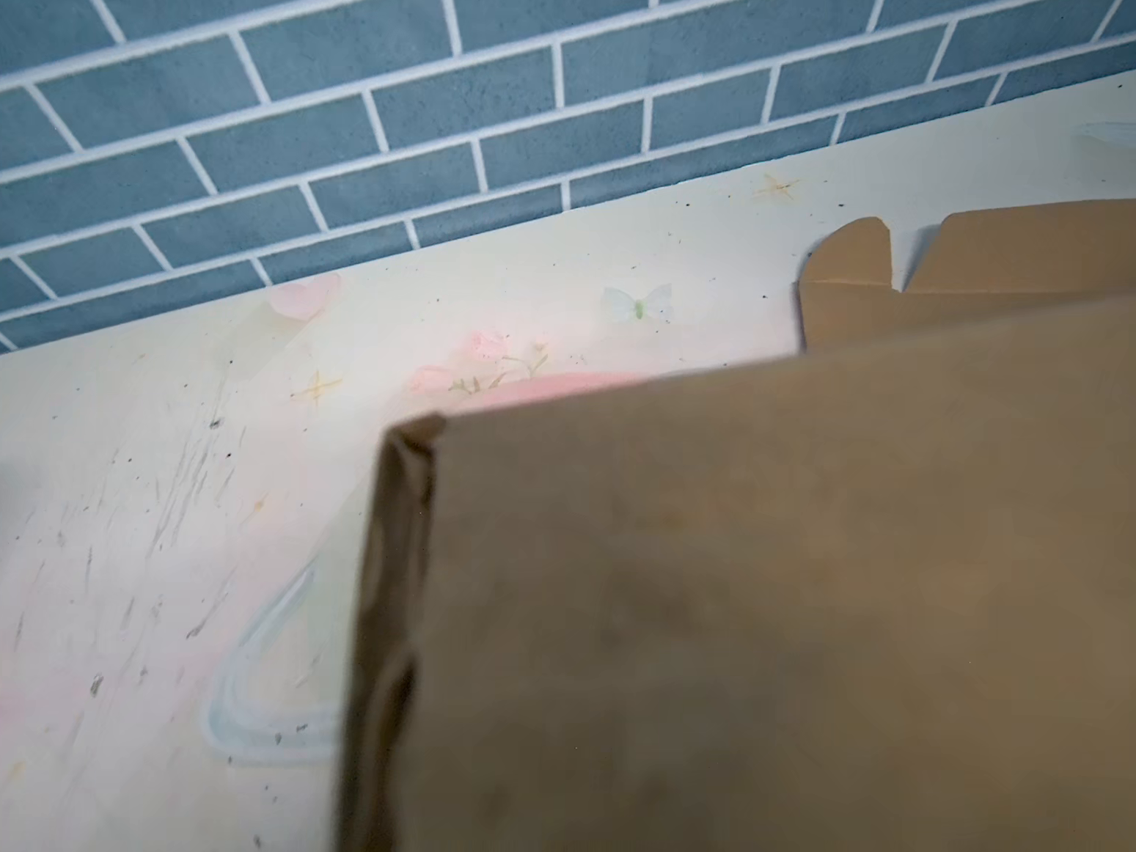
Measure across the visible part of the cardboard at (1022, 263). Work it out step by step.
Real size ≈ 5.5 cm
Edge pixels: (1012, 208), (1030, 307)
Apparent size = √((1030 - 1012)² + (307 - 208)²) = 101 px
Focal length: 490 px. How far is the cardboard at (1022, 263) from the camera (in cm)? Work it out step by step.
Depth = focal length × real size / apparent size = 490 × 5.5 / 101 = 26.7 cm
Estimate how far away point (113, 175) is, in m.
0.333
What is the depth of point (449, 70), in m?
0.319
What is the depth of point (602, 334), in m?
0.283
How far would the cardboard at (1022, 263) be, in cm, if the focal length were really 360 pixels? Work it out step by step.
Depth = focal length × real size / apparent size = 360 × 5.5 / 101 = 19.6 cm
